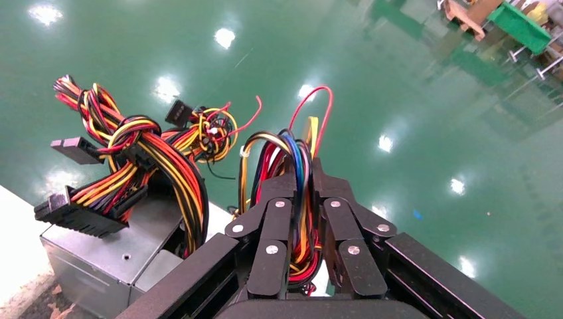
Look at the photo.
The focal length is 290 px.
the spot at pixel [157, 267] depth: 8 inches
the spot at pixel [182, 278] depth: 3 inches
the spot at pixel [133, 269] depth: 8 inches
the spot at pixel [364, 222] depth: 4 inches
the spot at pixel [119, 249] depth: 8 inches
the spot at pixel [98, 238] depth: 8 inches
